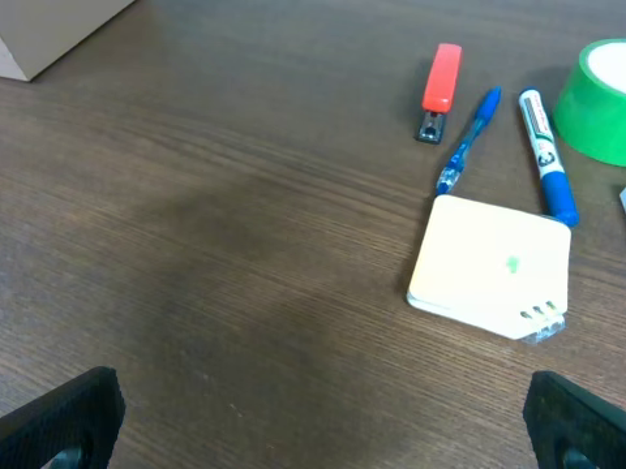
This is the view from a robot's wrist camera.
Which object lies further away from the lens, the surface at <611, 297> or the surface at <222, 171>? The surface at <222, 171>
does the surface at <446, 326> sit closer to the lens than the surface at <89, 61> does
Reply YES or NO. YES
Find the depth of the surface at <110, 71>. 389mm
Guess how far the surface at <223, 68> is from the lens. 388mm
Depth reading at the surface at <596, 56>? 309mm
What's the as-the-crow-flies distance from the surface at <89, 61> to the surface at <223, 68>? 129mm
